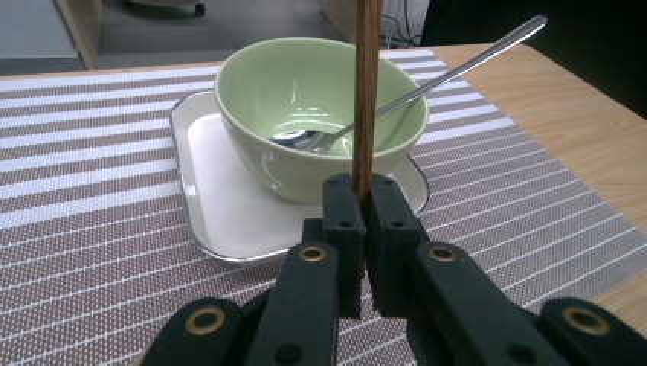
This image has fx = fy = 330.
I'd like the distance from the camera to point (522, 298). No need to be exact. Estimated at 20 cm.
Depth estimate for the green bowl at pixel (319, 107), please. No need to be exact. I'd say 25 cm.
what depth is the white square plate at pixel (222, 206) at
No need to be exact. Depth: 21 cm.
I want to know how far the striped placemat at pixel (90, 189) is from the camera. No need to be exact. Depth: 20 cm.
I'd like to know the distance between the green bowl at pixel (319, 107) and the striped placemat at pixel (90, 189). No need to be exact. About 16 cm.
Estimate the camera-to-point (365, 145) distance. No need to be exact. Point (365, 145) sits about 9 cm away.
